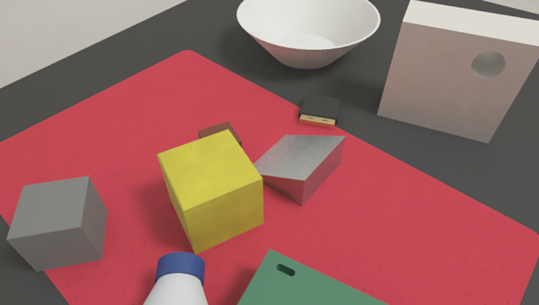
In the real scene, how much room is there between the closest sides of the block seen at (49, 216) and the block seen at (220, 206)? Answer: 4.9 cm
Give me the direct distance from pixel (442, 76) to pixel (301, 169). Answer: 15.4 cm
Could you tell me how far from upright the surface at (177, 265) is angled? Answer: 86°
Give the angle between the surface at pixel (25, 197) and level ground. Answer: 0°
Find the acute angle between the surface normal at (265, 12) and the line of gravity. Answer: 50°
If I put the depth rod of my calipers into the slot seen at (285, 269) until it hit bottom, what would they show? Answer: 0.8 cm
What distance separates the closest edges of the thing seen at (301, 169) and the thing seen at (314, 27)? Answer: 9.0 cm
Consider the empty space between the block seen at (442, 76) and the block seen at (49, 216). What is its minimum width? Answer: 26.6 cm
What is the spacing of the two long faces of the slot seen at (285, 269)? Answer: 0.5 cm
